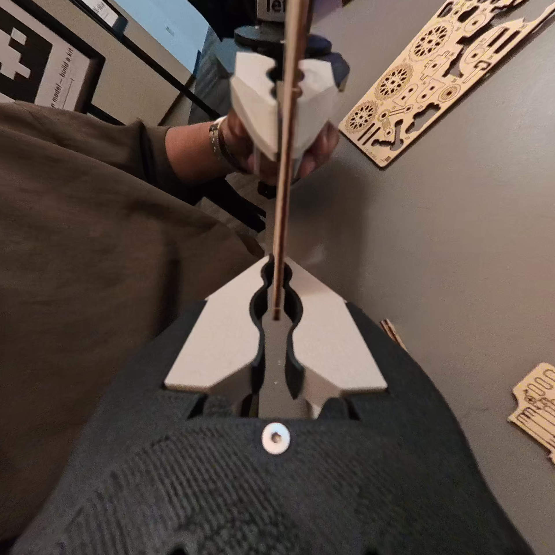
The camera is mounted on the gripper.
Depth reading at the point at <460, 135> (metres)? About 0.174 m.
Roughly how much farther back than the point at <70, 508> is the point at <541, 106> (metres)? About 0.103 m.
Estimate the depth separation of the point at <470, 332> relative to the point at <337, 534>. I need it in metres. About 0.105 m.
I want to know how far the point at <194, 284> is from the camera. I need it in metres. About 0.286 m.
So how far is the point at <133, 107> from the point at <460, 135> (metres)? About 4.223 m.
Work out how far the point at <133, 107> is from the camera's viewpoint. I need it in metres. About 3.139 m.
How far is the point at <470, 332> located from the point at <194, 284> (metres)? About 0.263 m.
Roughly how far is the point at <70, 508> from the point at <541, 106> in the actual scene (metres)? About 0.274 m.
